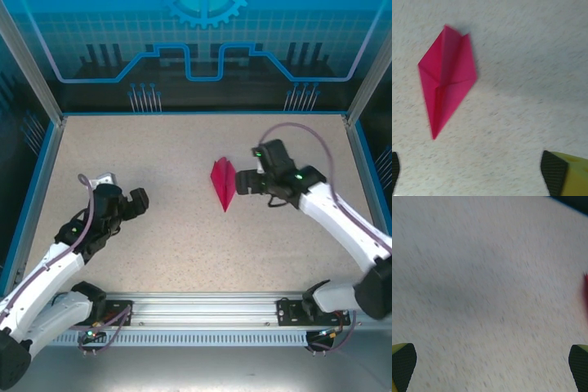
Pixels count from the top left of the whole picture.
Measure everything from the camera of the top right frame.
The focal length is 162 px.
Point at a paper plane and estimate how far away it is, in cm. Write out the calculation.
Position in the image: (445, 88)
Opposite edges: (418, 64), (464, 96)
Apparent size = √((464 - 418)² + (96 - 64)²) = 56 px
Real size ≈ 10.5 cm
Distance = focal length × real size / apparent size = 162 × 10.5 / 56 = 30.4 cm
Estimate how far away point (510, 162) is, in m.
0.262
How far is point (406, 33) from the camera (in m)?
0.332
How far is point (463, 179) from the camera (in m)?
0.263
